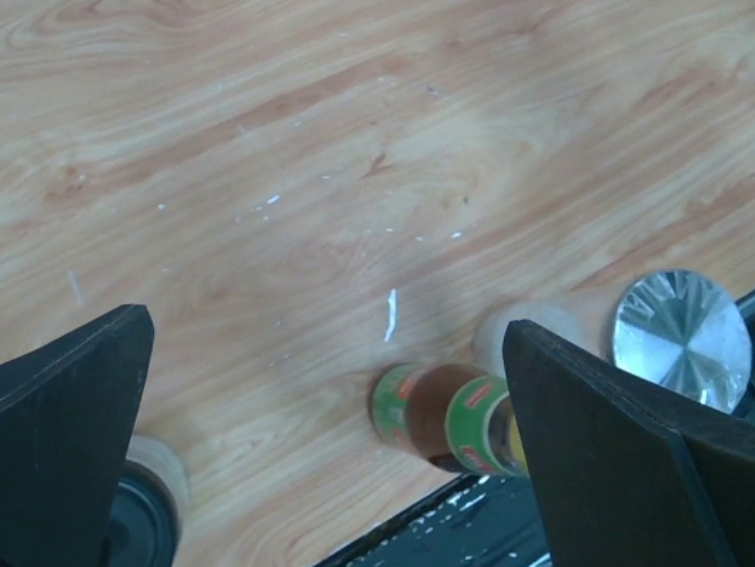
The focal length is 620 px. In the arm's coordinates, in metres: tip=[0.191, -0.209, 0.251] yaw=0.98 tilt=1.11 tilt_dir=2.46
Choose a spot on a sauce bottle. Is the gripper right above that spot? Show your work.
Sauce bottle: at (440, 419)
Spot straight below the gripper: (255, 367)
Offset right in the image ≈ 0.074 m
Offset up in the image ≈ -0.025 m
Image right, in the arm's axes = (cos(yaw), sin(yaw)) = (cos(0.98), sin(0.98)) = (0.557, 0.830)
Image up, in the arm's axes = (-sin(yaw), cos(yaw)) = (-0.830, 0.557)
Move = offset right × image right + offset up × image up = 0.074 × (0.557, 0.830) + (-0.025) × (-0.830, 0.557) = (0.062, 0.047) m
New position = tip + move = (0.191, -0.209) + (0.062, 0.047) = (0.253, -0.162) m
Length of the move = √(0.062² + 0.047²) = 0.078 m
Lined up (within 0.02 m)? 0.078 ≥ 0.02, so no
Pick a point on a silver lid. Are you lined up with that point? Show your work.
Silver lid: at (682, 339)
Spot straight below the gripper: (255, 367)
Offset right in the image ≈ 0.171 m
Offset up in the image ≈ 0.010 m
Image right, in the arm's axes = (cos(yaw), sin(yaw)) = (cos(0.98), sin(0.98)) = (0.557, 0.830)
Image up, in the arm's axes = (-sin(yaw), cos(yaw)) = (-0.830, 0.557)
Move = offset right × image right + offset up × image up = 0.171 × (0.557, 0.830) + 0.010 × (-0.830, 0.557) = (0.087, 0.147) m
New position = tip + move = (0.191, -0.209) + (0.087, 0.147) = (0.278, -0.062) m
Length of the move = √(0.087² + 0.147²) = 0.171 m
Lined up (within 0.02 m)? 0.171 ≥ 0.02, so no
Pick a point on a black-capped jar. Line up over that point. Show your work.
Black-capped jar: at (142, 532)
Spot straight below the gripper: (255, 367)
Offset right in the image ≈ -0.051 m
Offset up in the image ≈ -0.074 m
Image right, in the arm's axes = (cos(yaw), sin(yaw)) = (cos(0.98), sin(0.98)) = (0.557, 0.830)
Image up, in the arm's axes = (-sin(yaw), cos(yaw)) = (-0.830, 0.557)
Move = offset right × image right + offset up × image up = -0.051 × (0.557, 0.830) + (-0.074) × (-0.830, 0.557) = (0.033, -0.084) m
New position = tip + move = (0.191, -0.209) + (0.033, -0.084) = (0.224, -0.293) m
Length of the move = √(0.033² + (-0.084)²) = 0.090 m
Lined up already (within 0.02 m)? 0.090 ≥ 0.02, so no
